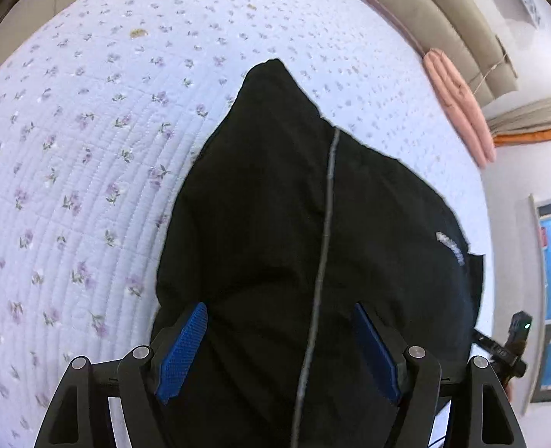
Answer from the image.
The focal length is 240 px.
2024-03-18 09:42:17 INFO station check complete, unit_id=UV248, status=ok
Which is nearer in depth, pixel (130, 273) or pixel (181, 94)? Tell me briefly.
Going with pixel (130, 273).
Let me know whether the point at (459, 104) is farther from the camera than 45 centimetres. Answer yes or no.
Yes
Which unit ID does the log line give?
UV248
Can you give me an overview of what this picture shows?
A dark, bunched-up piece of fabric, possibly a garment, lies on pale fabric covered in a small dark print. Two black gripper fingers reach in from the bottom of the frame. The view is tilted and bowed by a wide-angle lens, with more items at the right edge.
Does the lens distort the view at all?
Yes, it is a wide-angle view that bends shapes toward the edges.
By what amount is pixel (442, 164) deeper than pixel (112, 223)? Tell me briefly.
About 39.4 centimetres.
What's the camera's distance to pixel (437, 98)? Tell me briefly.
I'd say 83.9 centimetres.
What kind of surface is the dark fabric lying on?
It is lying on pale fabric with a small dark repeating print.
